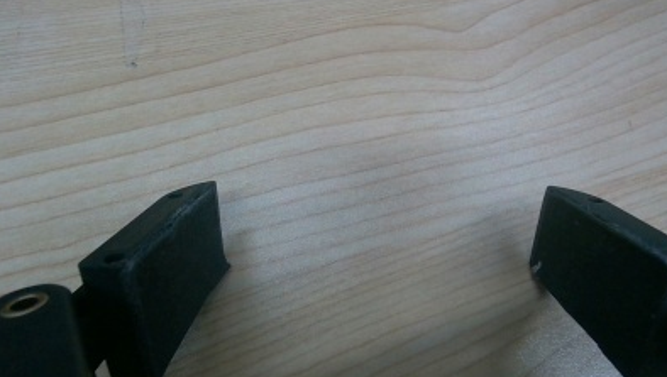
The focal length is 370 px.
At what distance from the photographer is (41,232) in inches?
4.17

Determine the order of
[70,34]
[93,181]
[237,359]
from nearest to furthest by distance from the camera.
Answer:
[237,359] → [93,181] → [70,34]

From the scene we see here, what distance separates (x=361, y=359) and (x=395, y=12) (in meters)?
0.12

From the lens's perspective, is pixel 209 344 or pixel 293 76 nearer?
pixel 209 344

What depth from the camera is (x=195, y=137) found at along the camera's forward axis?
0.391ft

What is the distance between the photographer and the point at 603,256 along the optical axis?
68 mm

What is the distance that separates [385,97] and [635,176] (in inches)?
3.24

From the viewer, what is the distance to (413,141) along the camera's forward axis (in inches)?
4.62

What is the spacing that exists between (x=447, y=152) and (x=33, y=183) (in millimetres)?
127

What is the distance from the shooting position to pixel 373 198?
0.11 m

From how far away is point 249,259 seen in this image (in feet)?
0.33

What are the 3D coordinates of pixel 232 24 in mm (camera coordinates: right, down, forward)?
(-39, -63, 142)

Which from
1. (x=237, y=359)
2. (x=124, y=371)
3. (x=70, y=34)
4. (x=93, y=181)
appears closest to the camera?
(x=124, y=371)

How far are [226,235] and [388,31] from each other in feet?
0.32

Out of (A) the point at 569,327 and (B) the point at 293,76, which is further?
(B) the point at 293,76

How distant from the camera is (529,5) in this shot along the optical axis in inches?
5.71

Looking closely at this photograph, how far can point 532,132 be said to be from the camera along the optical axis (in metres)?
0.12

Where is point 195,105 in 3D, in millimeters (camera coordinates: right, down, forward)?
(-46, -28, 125)

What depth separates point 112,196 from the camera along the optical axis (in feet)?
0.36

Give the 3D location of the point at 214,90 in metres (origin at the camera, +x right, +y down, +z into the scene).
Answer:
(-0.041, -0.034, 0.128)
